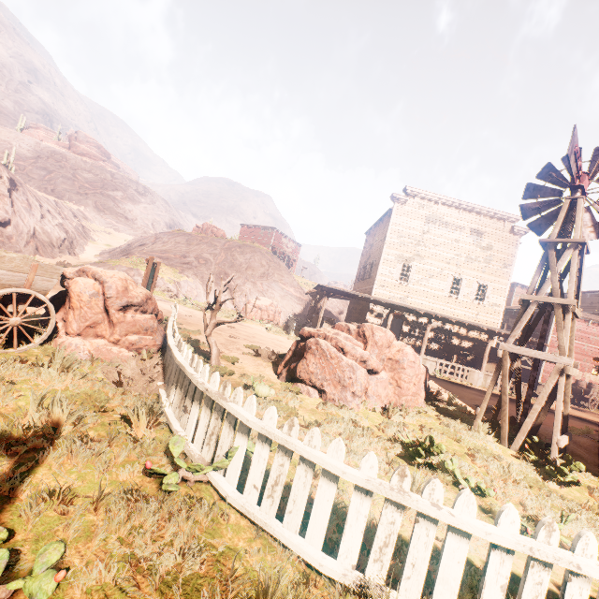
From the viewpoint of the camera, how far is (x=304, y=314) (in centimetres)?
3600

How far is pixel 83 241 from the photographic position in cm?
3884

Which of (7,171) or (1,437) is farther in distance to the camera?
(7,171)

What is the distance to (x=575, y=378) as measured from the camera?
24.9 meters

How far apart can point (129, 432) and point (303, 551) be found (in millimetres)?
2396

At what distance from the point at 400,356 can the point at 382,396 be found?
1.26m

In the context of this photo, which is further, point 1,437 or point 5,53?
point 5,53

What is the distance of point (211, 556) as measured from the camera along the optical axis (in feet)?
7.50

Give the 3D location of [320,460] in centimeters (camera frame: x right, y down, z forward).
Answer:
(17, 131, 245)

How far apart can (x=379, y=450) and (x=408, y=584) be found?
9.66 ft

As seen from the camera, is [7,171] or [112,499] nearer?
[112,499]

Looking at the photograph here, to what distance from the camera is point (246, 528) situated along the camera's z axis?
2652 millimetres

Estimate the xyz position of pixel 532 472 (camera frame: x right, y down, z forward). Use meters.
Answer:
(4.64, 3.45, 5.98)

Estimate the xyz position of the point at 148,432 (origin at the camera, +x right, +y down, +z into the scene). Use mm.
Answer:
(-1848, 1631, 3662)

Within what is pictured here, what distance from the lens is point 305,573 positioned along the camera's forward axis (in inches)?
93.4

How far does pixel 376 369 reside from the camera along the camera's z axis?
7.57 meters

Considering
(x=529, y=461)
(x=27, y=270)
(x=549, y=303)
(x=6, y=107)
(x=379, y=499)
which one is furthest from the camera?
(x=6, y=107)

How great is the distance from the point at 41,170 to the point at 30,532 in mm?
70934

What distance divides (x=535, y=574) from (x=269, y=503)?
2.00m

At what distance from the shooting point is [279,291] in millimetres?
34688

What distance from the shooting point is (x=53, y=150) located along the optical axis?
5603 centimetres

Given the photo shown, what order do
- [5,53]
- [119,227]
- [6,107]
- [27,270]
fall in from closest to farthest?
[27,270] → [119,227] → [6,107] → [5,53]

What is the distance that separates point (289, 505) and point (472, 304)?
79.4ft
